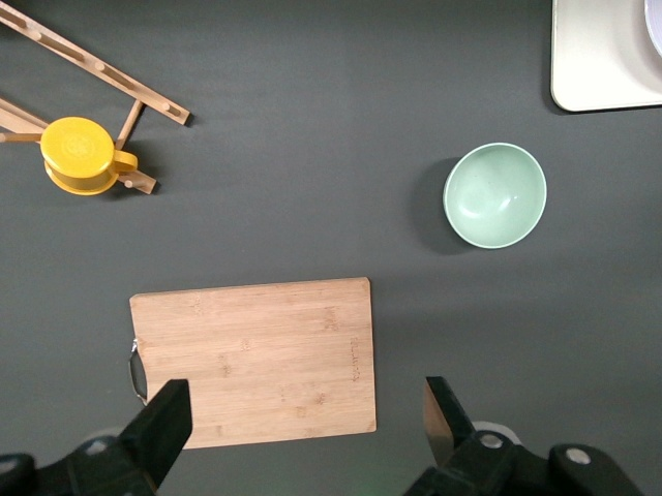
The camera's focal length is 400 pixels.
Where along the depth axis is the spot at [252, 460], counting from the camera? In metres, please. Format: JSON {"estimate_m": 0.620}
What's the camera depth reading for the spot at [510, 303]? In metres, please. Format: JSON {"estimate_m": 0.601}
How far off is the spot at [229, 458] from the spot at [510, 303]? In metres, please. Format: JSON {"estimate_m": 0.492}
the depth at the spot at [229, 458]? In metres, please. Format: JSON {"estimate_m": 0.617}
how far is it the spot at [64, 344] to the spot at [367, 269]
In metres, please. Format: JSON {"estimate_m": 0.448}
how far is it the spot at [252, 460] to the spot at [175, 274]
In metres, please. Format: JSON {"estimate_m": 0.314}
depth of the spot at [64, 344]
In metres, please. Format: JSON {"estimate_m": 0.570}
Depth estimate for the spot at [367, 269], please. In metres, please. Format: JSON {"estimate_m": 0.577}
